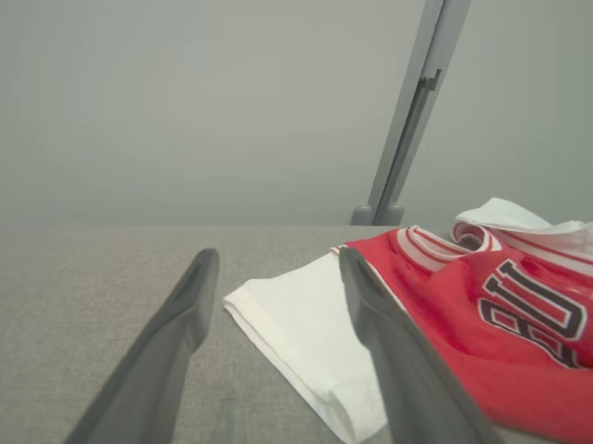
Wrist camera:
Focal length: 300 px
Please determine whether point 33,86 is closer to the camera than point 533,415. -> No
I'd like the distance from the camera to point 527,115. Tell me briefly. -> Around 23.5 in.
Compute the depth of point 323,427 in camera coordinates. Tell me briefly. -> The camera is 5.5 in from point 323,427.
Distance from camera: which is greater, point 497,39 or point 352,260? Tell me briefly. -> Point 497,39 is the more distant one.
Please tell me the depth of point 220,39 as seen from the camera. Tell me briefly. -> 16.9 in from the camera.
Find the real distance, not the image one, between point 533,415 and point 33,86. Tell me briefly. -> Somewhere around 24.4 in.
